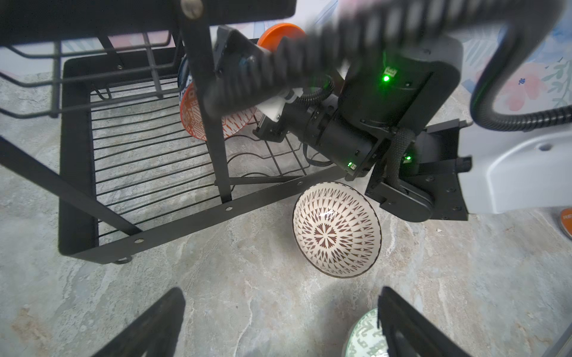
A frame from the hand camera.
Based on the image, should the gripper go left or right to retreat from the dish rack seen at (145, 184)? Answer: right
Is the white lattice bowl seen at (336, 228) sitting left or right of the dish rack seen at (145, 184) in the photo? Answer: right
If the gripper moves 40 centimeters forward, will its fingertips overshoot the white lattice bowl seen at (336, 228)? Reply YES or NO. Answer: YES
